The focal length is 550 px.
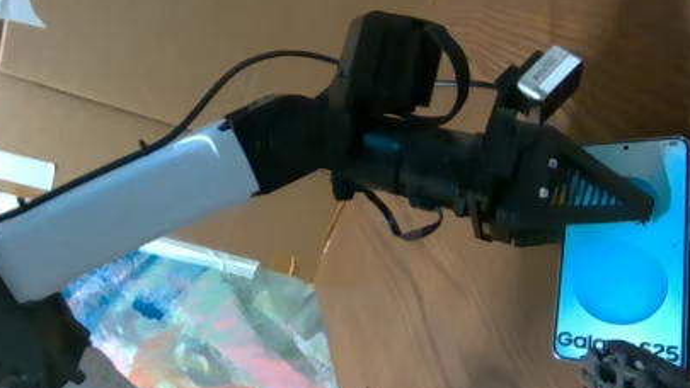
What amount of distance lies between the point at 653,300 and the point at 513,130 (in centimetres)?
12.8

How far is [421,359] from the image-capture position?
0.580 meters

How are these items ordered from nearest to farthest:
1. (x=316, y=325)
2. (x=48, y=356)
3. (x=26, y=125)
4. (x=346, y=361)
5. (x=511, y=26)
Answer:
(x=48, y=356), (x=511, y=26), (x=346, y=361), (x=26, y=125), (x=316, y=325)

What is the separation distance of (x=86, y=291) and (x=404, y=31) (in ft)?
2.816

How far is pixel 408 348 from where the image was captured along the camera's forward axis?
614mm

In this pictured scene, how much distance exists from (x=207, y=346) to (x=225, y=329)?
0.187ft

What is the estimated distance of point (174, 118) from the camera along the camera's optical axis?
84.4cm

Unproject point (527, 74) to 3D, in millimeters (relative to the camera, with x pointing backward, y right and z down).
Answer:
(-390, 123, -82)

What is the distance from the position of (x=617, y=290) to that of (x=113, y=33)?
2.373 feet

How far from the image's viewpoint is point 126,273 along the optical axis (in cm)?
99.3

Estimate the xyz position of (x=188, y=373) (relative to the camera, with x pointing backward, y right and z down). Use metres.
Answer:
(-1.103, -0.322, 0.369)

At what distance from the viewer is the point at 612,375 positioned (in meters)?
0.087

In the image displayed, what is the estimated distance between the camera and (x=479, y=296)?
20.42 inches

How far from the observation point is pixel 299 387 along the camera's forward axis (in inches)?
45.38

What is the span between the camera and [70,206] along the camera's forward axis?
342 millimetres

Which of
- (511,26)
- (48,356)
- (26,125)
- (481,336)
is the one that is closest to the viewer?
(48,356)

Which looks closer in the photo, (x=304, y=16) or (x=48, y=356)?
(x=48, y=356)

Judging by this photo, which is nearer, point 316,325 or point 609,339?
point 609,339

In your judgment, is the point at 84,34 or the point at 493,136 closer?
the point at 493,136

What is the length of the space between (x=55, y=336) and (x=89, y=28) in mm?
574

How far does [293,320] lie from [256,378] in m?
0.165

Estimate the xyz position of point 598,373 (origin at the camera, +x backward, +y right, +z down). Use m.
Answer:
(-0.090, 0.040, 0.028)

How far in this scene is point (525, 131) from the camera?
1.174 ft
